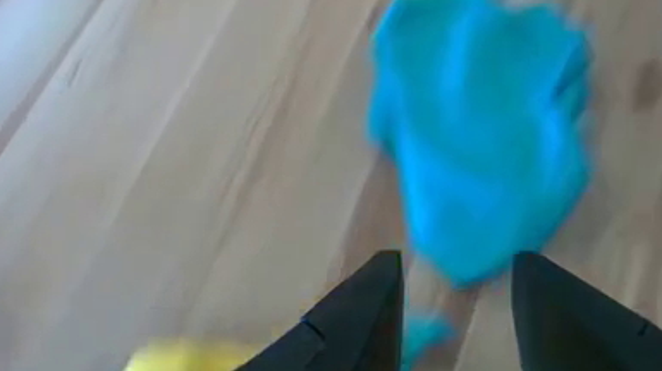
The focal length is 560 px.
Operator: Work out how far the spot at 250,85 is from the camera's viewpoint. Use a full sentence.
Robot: Seen from the camera, the spot at 250,85 lies at a depth of 38 cm.
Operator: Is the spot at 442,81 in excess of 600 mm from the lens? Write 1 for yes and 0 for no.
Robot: 0
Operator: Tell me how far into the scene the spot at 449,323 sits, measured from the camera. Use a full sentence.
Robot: The depth of the spot at 449,323 is 32 cm.
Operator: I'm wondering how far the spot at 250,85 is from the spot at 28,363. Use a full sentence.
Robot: The distance of the spot at 28,363 from the spot at 250,85 is about 21 cm.
